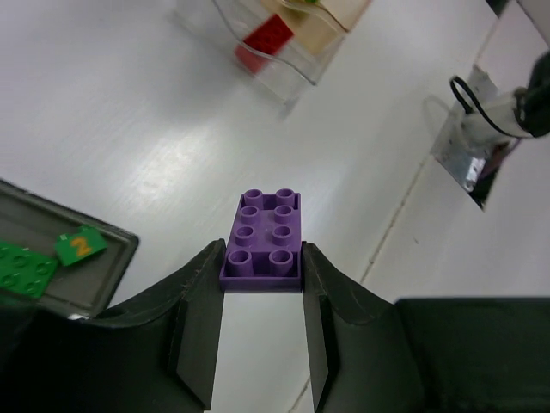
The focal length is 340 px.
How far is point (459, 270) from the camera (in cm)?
46.7
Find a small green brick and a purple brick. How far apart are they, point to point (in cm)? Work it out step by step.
Small green brick: at (77, 247), depth ≈ 25.7 cm
Purple brick: at (264, 245), depth ≈ 14.0 cm
Gap in the image plane ≈ 14.9 cm
Depth gap = 25.7 − 14.0 = 11.7 cm
Distance = √(gap in the image plane² + depth gap²) = √(14.9² + 11.7²) = 18.9 cm
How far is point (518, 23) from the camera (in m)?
0.61
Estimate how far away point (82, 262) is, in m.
0.28
